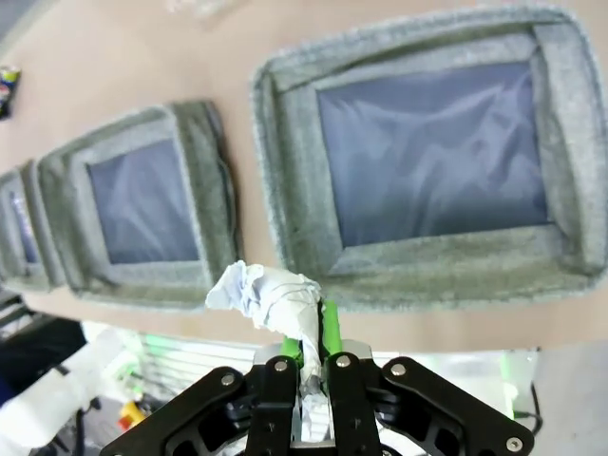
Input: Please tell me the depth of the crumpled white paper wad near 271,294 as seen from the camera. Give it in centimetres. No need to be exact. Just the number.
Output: 14
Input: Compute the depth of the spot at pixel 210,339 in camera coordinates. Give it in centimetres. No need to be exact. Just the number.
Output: 47
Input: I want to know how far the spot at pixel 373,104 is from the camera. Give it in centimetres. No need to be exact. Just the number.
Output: 30
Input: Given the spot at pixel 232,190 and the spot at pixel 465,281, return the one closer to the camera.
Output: spot at pixel 465,281
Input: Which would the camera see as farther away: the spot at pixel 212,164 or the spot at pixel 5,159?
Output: spot at pixel 5,159
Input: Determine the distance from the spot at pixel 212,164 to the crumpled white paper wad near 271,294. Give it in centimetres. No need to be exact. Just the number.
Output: 24
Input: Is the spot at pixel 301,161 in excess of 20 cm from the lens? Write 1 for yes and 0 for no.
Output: 1
